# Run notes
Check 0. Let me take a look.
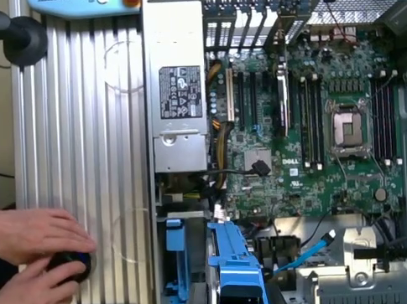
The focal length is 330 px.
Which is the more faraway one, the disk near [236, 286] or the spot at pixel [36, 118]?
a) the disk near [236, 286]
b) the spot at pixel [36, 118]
b
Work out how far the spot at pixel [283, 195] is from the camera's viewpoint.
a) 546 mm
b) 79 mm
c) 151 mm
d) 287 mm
a
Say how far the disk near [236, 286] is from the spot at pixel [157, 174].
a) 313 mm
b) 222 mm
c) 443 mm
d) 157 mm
a
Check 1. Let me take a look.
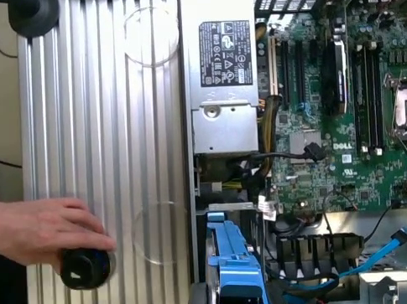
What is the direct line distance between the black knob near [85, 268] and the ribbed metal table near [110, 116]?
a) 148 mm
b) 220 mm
b
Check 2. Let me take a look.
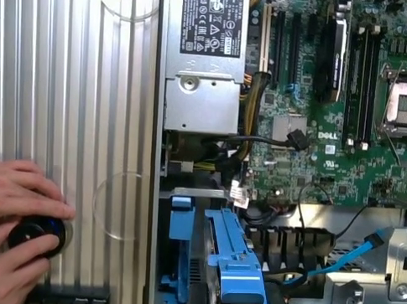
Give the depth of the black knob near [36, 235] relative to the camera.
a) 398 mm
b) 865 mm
a
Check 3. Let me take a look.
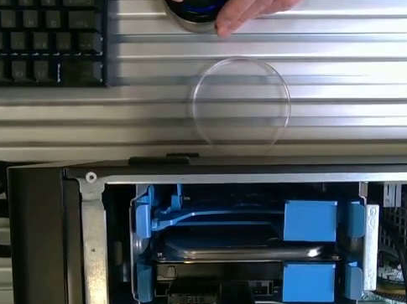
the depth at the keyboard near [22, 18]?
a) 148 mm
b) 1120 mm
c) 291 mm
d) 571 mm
c
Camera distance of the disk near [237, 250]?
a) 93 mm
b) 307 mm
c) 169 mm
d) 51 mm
c
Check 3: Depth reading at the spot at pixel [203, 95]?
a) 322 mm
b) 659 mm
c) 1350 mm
a
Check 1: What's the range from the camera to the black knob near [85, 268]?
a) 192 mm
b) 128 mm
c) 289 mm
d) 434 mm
d
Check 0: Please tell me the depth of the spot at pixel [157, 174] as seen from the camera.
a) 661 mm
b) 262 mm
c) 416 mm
c
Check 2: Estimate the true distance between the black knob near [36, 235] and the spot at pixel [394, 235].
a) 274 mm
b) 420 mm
b
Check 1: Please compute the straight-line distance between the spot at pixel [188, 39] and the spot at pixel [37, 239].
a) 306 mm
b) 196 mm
a
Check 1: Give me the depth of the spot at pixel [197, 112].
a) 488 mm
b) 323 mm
b
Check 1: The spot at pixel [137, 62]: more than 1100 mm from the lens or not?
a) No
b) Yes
a
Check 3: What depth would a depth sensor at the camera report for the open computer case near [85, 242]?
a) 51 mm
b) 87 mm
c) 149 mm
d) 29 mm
c
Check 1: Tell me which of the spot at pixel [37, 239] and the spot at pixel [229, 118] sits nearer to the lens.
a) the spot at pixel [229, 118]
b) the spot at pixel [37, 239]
a
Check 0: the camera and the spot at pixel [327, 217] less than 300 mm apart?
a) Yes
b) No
b
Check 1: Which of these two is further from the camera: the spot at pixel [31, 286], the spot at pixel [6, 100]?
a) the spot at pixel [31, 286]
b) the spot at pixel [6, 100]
b
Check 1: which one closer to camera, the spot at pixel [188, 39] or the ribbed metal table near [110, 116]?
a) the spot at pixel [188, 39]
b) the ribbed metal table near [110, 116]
a
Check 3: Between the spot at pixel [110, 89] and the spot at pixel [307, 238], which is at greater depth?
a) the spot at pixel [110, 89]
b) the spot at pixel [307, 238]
a
